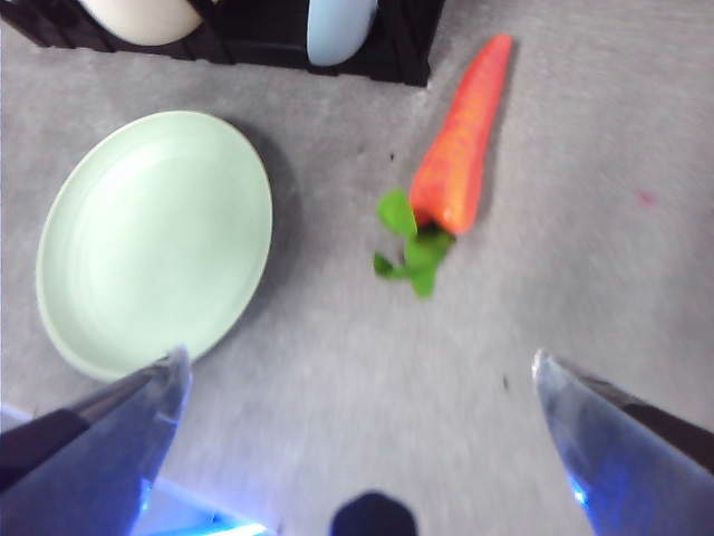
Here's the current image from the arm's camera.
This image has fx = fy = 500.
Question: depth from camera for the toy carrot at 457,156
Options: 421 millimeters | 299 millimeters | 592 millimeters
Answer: 299 millimeters

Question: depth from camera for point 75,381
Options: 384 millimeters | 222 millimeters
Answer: 384 millimeters

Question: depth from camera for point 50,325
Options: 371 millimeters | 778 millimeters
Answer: 371 millimeters

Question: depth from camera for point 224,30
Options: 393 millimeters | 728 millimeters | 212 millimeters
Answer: 393 millimeters

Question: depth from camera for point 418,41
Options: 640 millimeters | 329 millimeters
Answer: 329 millimeters

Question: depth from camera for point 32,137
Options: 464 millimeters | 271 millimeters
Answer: 464 millimeters

